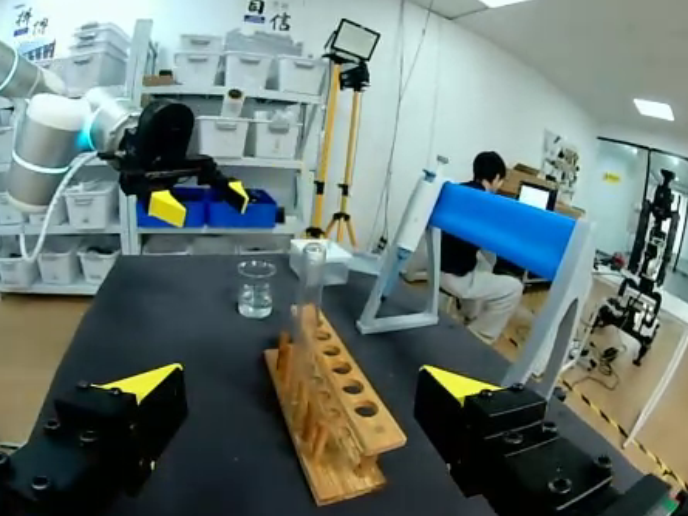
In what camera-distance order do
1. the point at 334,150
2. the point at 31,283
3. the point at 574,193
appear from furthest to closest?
the point at 574,193
the point at 334,150
the point at 31,283

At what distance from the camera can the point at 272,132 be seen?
1.78 m

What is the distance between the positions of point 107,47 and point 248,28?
108.6 centimetres

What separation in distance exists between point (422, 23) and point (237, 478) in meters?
3.35

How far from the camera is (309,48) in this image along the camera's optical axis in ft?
7.11

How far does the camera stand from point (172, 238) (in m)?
1.99

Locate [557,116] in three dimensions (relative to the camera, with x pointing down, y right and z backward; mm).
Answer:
(-1923, 3053, -3534)

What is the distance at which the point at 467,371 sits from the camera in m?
0.46

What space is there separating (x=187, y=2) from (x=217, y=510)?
2.78 meters

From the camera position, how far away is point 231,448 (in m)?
0.28

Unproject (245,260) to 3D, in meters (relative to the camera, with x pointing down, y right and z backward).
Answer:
(0.006, -0.245, -0.784)

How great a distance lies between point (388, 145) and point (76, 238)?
2.60 metres

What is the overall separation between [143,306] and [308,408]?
395 millimetres

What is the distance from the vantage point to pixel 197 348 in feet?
1.40

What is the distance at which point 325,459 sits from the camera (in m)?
0.27

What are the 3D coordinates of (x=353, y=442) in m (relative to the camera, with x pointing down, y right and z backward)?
(0.193, 0.015, -0.303)

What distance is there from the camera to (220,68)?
168.1cm

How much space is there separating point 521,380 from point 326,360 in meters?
0.20

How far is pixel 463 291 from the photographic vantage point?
1817 millimetres

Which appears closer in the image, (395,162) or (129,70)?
(129,70)

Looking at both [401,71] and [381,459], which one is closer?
[381,459]

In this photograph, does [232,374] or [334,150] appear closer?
[232,374]

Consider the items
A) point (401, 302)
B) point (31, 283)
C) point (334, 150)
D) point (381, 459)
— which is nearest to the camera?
point (381, 459)
